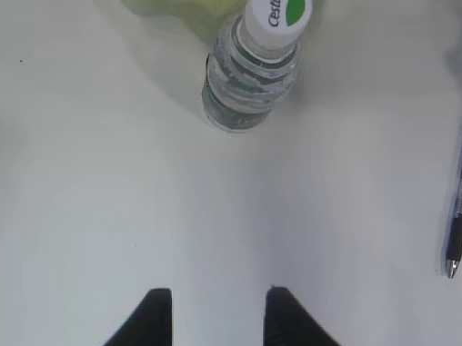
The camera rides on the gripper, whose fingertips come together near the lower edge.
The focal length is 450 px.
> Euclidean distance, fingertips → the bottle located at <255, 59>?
18.1 centimeters, roughly.
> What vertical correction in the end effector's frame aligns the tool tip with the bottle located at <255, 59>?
It's 6.1 centimeters up.
